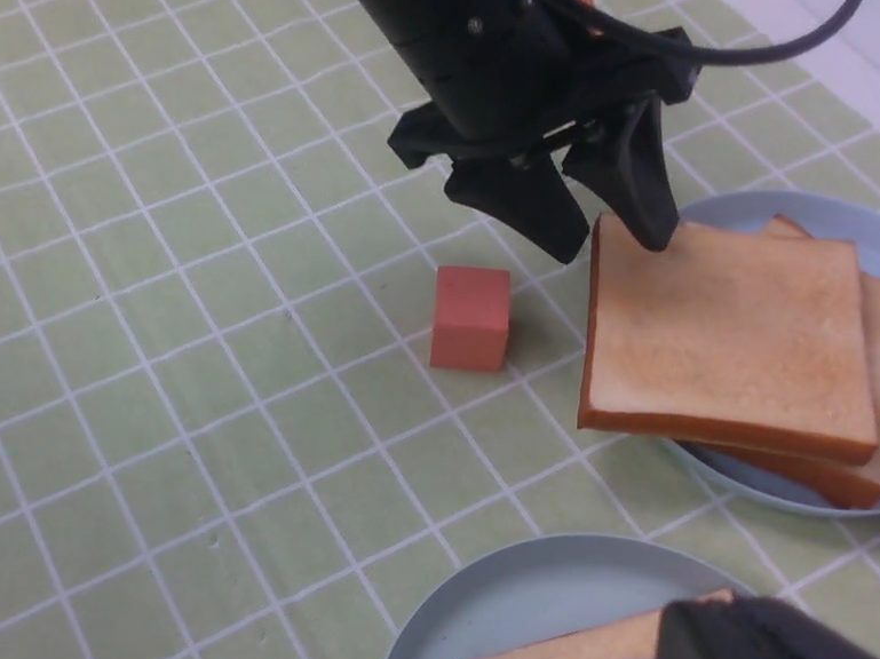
Question: What's the actual width across the toast at 728,344?
Answer: 118 mm

